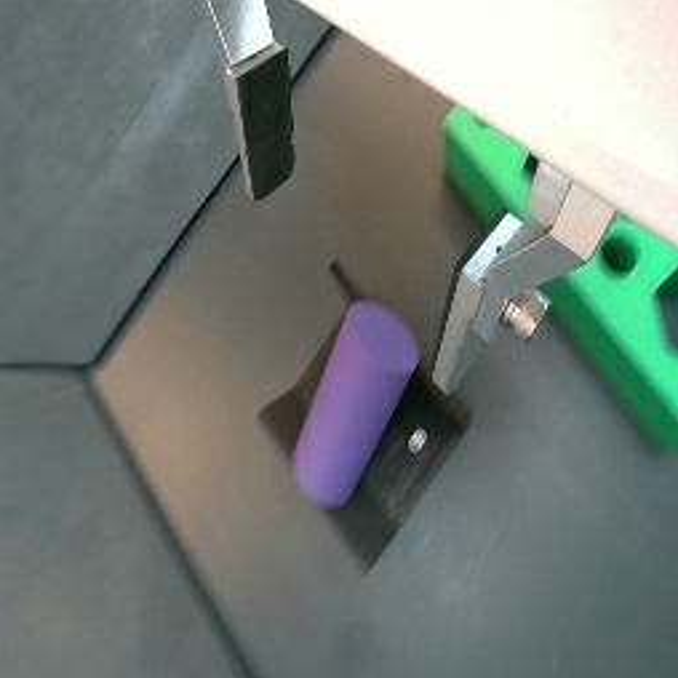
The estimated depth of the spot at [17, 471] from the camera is 0.345 m.
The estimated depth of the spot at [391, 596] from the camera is 0.311 m.
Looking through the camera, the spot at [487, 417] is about 0.316 m away.
